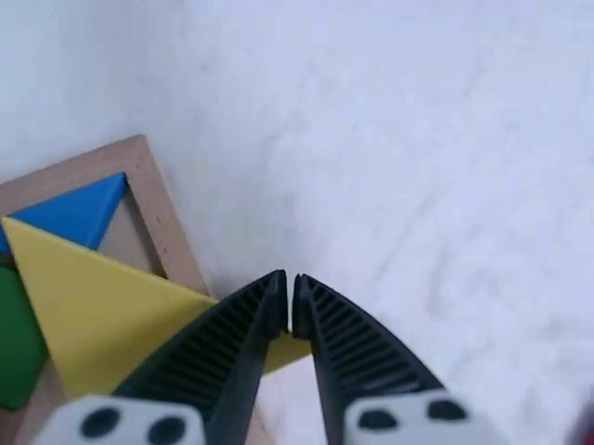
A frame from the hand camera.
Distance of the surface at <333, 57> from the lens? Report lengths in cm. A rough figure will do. 16
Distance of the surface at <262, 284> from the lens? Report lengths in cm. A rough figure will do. 12
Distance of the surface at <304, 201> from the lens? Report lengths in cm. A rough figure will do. 15
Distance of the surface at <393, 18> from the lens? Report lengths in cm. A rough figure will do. 16
